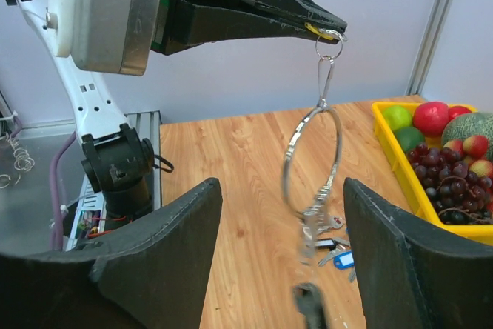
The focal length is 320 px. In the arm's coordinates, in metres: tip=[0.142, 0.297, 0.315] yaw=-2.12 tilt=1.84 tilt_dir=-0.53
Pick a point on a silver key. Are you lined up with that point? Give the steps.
Silver key: pixel (340, 250)
Going straight down, the gripper lands: below the picture
Error right in the picture: about 0.106 m
Error up in the picture: about 0.193 m
Picture right, in the arm's axes = (cos(yaw), sin(yaw)) = (cos(-2.12), sin(-2.12)) = (-0.522, -0.853)
Picture up, in the arm's axes = (-sin(yaw), cos(yaw)) = (0.853, -0.522)
Move = error right * picture right + error up * picture up = 0.106 * (-0.522, -0.853) + 0.193 * (0.853, -0.522) = (0.109, -0.191) m
New position = tip + move = (0.142, 0.297) + (0.109, -0.191) = (0.251, 0.106) m
Distance to move = sqrt(0.109^2 + (-0.191)^2) = 0.220 m
Lined up (within 0.02 m)? 0.220 >= 0.02, so no
